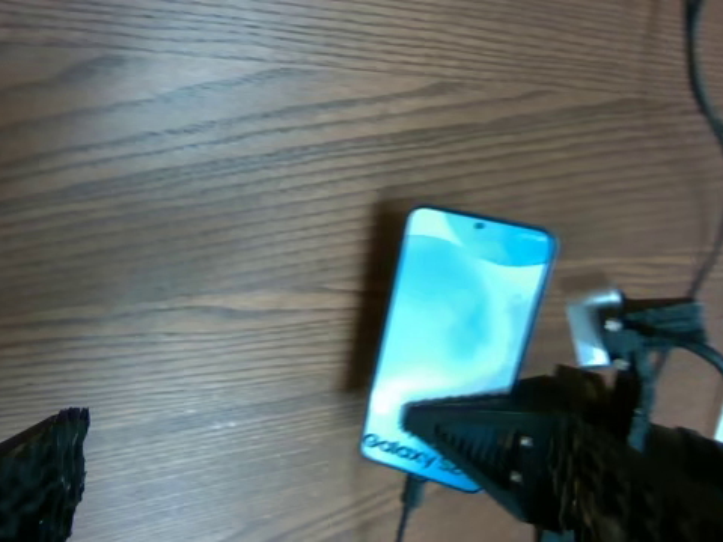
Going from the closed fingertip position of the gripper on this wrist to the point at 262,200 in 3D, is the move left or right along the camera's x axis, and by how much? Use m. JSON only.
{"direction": "left", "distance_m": 0.046}

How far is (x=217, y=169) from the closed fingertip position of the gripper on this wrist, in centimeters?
18.7

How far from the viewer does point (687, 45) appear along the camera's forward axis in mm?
375

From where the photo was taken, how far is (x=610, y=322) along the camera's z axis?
23.1cm

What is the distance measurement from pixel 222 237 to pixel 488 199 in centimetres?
17.8

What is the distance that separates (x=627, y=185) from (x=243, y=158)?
0.987ft

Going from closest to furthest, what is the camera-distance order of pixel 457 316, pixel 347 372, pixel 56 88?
pixel 56 88 < pixel 457 316 < pixel 347 372

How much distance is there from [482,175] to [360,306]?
117 millimetres

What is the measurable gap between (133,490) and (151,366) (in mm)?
79

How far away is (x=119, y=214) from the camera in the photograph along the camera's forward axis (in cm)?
23.2

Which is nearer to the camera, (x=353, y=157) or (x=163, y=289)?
(x=163, y=289)

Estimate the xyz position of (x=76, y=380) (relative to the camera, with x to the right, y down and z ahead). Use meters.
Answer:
(-0.148, 0.057, 0.244)

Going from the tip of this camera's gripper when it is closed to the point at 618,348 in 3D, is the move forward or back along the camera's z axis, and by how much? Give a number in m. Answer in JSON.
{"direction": "forward", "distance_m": 0.136}

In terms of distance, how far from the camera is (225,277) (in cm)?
26.5

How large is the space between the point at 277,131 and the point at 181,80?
0.175ft

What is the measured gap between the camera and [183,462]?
285 mm

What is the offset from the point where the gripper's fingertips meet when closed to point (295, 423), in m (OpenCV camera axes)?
(-0.035, 0.065, 0.218)

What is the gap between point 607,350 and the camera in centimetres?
23.3

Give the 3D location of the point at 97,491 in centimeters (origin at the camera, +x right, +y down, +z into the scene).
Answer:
(-15.0, 12.5, 26.5)

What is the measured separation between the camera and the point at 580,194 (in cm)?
37.1

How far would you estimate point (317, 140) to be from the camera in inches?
10.51

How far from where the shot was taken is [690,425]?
53.8cm

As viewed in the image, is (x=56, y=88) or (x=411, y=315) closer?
(x=56, y=88)

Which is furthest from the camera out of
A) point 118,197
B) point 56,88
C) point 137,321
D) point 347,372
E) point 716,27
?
point 716,27

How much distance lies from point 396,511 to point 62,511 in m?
0.338

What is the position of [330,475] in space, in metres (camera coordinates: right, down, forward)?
(-0.022, 0.142, 0.339)

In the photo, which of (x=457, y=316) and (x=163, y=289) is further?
(x=457, y=316)
